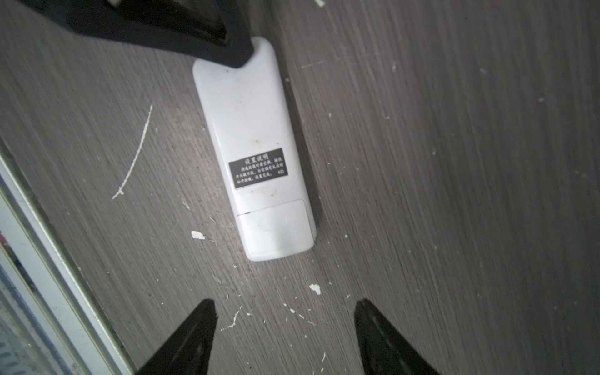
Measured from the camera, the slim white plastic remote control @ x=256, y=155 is 137 mm away.
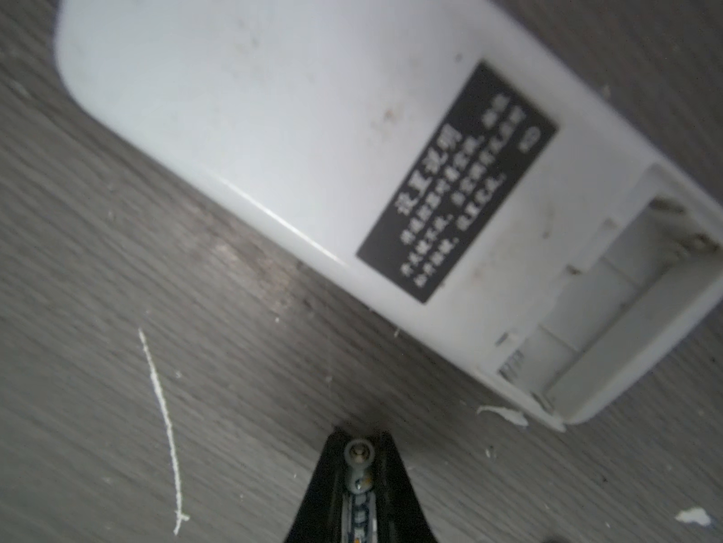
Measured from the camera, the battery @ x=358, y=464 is 79 mm away.
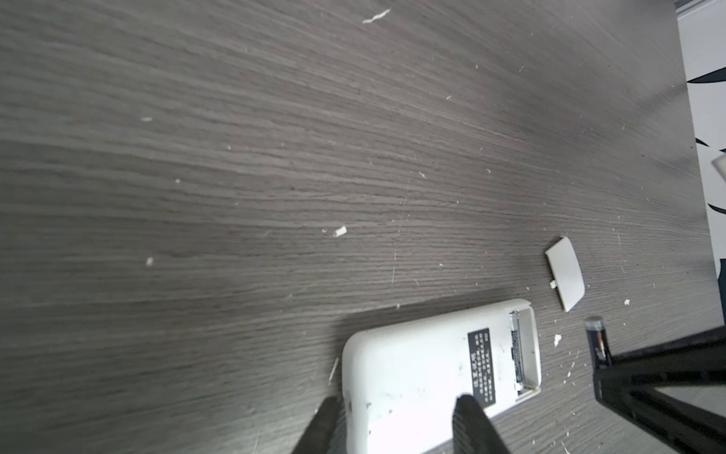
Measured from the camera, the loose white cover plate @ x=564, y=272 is 250 mm away.
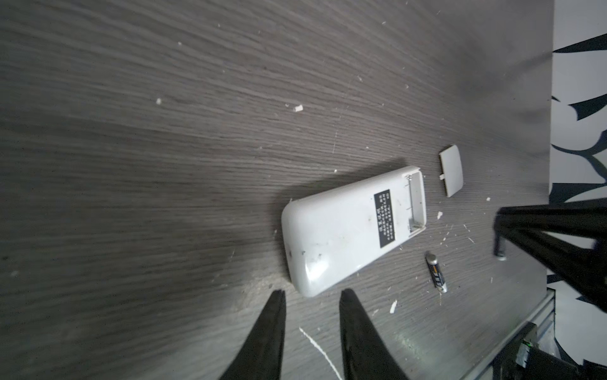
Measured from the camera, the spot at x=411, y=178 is 174 mm away.
